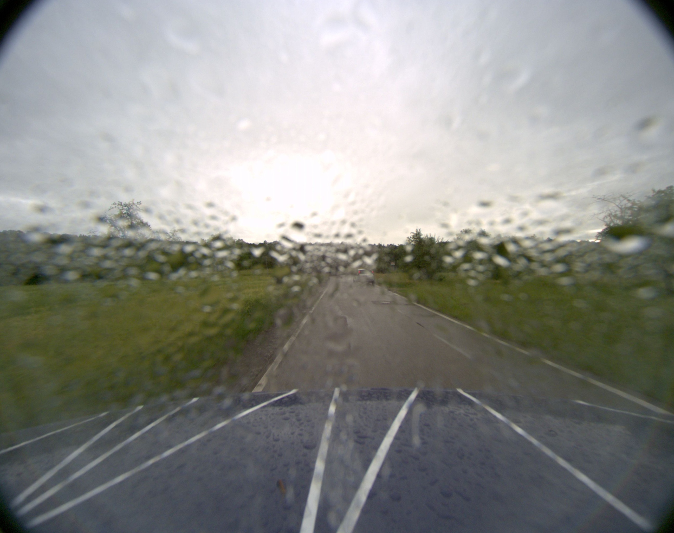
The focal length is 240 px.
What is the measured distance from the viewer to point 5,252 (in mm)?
27985

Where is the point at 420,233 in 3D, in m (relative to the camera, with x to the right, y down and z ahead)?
(8.55, -3.77, 24.77)

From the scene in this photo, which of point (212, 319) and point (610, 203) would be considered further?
point (610, 203)

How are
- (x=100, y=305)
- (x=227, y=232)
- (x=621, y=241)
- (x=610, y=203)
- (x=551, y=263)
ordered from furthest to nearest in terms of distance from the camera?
(x=227, y=232)
(x=551, y=263)
(x=610, y=203)
(x=621, y=241)
(x=100, y=305)

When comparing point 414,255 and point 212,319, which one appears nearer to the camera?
point 212,319

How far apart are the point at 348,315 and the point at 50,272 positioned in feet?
140

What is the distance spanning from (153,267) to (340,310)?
39.4 m

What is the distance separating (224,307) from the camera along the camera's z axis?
6657 mm

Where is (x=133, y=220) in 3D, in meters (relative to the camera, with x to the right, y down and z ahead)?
(-25.50, -6.10, 29.44)

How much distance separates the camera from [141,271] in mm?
36090

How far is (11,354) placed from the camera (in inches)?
142

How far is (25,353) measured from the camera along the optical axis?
11.9 ft

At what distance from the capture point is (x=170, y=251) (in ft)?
107

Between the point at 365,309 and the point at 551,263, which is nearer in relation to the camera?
the point at 365,309

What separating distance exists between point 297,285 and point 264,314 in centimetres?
718

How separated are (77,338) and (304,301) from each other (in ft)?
26.8

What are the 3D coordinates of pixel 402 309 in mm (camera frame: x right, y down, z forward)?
(2775, 1751, 10249)

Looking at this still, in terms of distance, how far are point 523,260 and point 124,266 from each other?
46.4 m

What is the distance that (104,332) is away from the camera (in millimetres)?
4849

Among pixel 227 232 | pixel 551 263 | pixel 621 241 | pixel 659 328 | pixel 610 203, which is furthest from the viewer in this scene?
pixel 227 232

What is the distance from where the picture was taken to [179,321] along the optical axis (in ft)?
17.8

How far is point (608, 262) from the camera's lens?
2775 cm

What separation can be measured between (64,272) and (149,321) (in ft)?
131
